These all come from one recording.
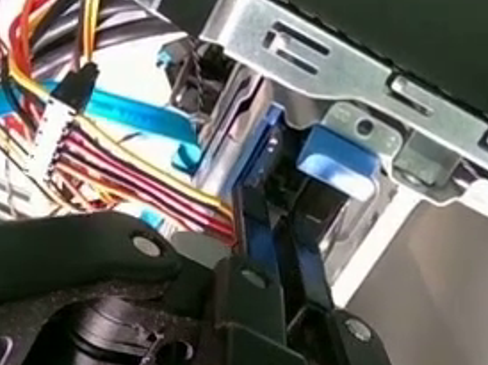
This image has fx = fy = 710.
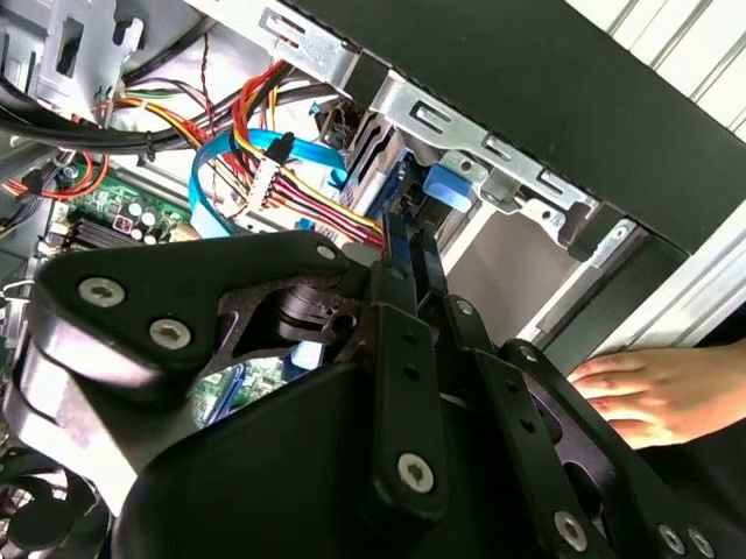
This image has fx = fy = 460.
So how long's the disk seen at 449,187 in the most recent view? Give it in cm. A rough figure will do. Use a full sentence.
The longest side of the disk seen at 449,187 in the most recent view is approximately 2 cm.
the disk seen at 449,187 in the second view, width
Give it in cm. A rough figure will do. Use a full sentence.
The real width of the disk seen at 449,187 in the second view is roughly 1 cm.
